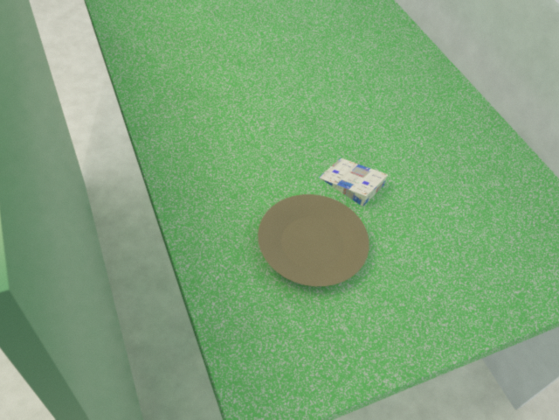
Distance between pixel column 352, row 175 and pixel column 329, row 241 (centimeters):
16
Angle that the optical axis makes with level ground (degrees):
51
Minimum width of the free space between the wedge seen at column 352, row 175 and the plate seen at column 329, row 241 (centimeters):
4
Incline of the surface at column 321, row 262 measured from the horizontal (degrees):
0
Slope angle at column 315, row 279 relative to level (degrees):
22
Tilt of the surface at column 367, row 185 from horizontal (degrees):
17
